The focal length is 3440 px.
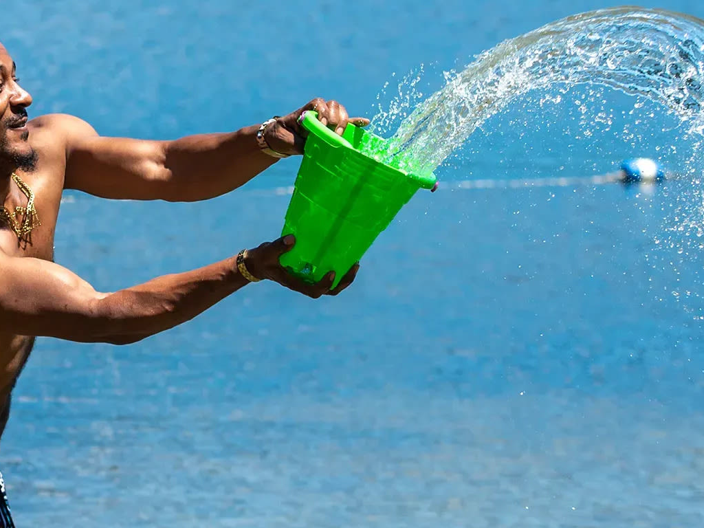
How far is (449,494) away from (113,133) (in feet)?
61.9

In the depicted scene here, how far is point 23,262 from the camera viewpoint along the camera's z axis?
6.61 meters

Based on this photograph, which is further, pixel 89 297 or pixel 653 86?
pixel 653 86

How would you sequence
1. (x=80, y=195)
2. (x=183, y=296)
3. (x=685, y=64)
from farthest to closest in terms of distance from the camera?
1. (x=80, y=195)
2. (x=685, y=64)
3. (x=183, y=296)

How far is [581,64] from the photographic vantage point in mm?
9145

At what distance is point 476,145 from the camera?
29.2 meters

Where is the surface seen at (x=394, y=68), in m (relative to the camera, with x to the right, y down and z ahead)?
(0.48, -2.21, 39.03)

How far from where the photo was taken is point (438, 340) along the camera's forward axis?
57.3 ft

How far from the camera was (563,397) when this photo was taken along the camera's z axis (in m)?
15.5

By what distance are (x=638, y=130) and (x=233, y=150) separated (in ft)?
69.3

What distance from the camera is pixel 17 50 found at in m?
42.7

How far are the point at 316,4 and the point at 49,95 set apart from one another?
15187 mm

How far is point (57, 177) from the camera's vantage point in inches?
308

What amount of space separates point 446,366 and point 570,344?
1088mm

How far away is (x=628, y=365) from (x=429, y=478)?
3556 mm

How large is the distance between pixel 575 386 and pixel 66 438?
272 cm

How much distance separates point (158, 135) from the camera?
32581 mm

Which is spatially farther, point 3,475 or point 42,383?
point 42,383

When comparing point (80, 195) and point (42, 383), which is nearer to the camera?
point (42, 383)

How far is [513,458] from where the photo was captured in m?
13.8

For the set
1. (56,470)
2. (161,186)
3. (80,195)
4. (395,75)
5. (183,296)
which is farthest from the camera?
(395,75)

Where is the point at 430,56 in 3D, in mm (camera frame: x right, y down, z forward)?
(915, -2439, 40447)

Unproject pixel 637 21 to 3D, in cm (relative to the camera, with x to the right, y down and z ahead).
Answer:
(75, -64, 905)
